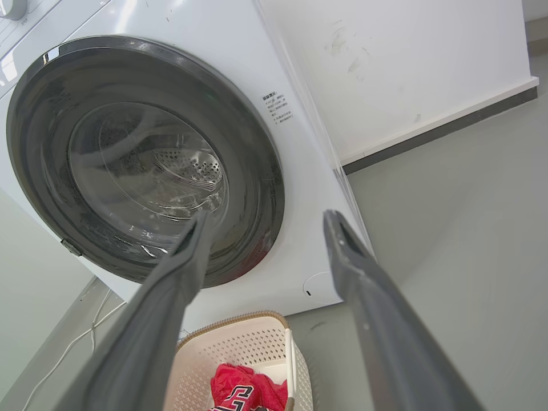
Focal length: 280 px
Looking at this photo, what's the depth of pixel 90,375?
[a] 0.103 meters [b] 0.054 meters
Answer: b
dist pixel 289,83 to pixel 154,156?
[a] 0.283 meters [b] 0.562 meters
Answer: a
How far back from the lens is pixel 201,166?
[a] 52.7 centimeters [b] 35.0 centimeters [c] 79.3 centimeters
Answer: a
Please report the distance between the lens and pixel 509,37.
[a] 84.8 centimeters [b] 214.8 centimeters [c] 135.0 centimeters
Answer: a
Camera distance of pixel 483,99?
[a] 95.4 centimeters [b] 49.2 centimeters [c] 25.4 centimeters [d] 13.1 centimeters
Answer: a
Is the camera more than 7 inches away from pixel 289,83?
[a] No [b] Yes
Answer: b
